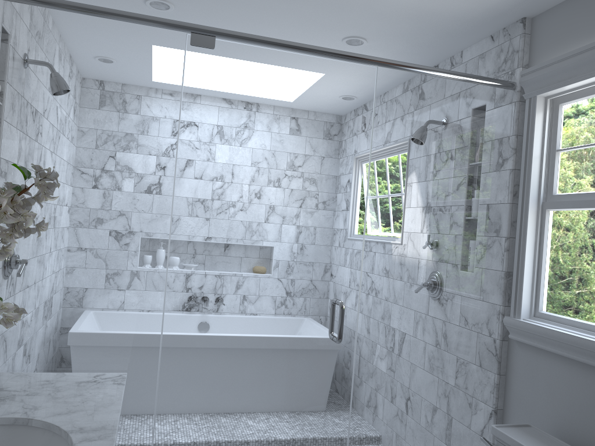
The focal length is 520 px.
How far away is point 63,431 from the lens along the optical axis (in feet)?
4.46

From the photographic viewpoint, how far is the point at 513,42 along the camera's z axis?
2502mm

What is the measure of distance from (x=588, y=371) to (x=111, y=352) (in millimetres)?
4190

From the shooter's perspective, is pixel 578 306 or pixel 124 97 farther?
pixel 578 306

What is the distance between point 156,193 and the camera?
640cm

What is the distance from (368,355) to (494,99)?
3.43 meters

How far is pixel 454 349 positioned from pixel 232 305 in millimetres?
2495

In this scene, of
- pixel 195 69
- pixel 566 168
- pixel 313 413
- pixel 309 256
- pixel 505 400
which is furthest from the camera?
pixel 566 168

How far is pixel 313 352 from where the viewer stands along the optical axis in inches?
209

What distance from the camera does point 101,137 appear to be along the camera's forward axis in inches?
261

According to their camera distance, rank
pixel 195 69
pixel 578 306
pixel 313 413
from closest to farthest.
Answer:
pixel 313 413, pixel 195 69, pixel 578 306

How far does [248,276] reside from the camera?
615cm

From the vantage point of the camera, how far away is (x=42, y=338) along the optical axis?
16.6 feet

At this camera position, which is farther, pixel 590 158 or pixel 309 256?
pixel 590 158

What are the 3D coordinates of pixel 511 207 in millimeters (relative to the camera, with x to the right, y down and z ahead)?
(1008, -73, 2431)

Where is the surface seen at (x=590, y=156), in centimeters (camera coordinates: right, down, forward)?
(756, -172, 1332)

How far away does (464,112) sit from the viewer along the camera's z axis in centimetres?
628

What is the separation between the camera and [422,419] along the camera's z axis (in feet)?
15.7

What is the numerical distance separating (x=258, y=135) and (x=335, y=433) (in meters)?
3.97

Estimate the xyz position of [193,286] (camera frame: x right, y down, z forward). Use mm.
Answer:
(-1201, 730, 5966)

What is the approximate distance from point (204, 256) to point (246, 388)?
185 centimetres

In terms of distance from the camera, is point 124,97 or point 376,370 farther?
point 124,97

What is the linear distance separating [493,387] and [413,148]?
4.28m
